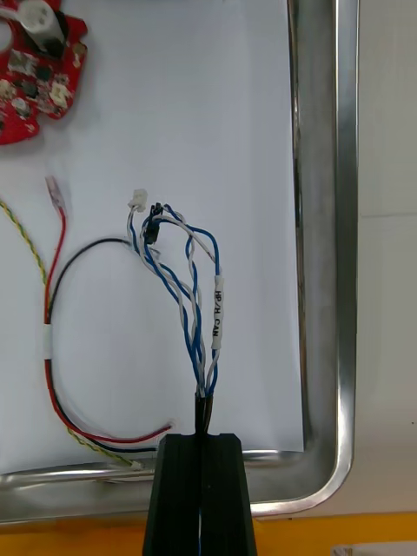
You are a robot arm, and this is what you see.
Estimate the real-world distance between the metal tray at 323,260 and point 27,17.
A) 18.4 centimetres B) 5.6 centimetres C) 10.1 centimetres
A
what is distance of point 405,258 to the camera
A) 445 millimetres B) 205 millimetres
B
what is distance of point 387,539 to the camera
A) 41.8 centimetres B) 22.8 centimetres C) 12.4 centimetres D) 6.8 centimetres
B
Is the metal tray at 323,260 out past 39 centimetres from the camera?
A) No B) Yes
A
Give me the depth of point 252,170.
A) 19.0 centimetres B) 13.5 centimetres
A
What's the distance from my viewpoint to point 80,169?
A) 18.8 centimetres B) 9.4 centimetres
A
